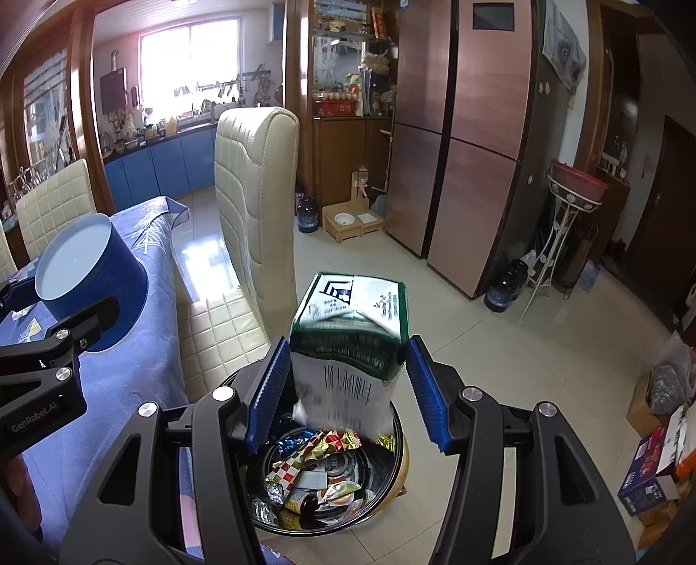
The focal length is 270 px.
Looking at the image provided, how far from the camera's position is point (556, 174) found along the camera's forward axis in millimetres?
922

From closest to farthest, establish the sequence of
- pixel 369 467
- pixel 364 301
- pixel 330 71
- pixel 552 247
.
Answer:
pixel 364 301 → pixel 369 467 → pixel 552 247 → pixel 330 71

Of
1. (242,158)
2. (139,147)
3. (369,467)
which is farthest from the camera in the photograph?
(139,147)

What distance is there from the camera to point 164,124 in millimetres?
2325

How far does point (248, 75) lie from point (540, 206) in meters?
3.55

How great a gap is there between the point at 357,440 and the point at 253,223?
36.4 centimetres

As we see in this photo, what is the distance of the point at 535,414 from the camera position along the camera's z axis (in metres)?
0.06

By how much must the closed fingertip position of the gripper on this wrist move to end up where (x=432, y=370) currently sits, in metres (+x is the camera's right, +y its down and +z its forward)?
(0.029, -0.004, -0.041)

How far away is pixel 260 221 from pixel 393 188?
152.2 cm

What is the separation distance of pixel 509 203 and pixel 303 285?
115.1 cm

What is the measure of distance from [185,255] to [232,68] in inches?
102.53

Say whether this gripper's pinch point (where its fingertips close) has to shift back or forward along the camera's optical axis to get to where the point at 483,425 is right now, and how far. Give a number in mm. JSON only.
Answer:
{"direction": "back", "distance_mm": 71}

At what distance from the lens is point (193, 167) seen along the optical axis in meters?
2.57

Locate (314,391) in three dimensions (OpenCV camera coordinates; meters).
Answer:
(-0.016, 0.055, 0.122)

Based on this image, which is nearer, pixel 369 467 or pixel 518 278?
pixel 369 467

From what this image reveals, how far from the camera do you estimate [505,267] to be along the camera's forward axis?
1366mm

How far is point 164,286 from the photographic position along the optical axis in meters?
0.35

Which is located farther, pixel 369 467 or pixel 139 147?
pixel 139 147

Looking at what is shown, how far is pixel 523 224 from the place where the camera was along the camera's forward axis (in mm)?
1241

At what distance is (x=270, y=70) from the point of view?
2678 mm

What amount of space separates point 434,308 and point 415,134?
0.97 meters

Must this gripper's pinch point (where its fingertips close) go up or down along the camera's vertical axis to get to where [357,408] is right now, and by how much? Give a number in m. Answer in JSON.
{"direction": "down", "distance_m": 0.028}

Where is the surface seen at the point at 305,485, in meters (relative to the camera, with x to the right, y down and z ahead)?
(-0.069, 0.341, 0.343)

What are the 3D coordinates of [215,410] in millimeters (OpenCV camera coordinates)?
(-38, 38, 64)

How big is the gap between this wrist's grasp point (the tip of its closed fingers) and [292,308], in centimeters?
30.6

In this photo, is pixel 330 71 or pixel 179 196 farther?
pixel 179 196

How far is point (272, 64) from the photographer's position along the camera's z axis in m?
2.63
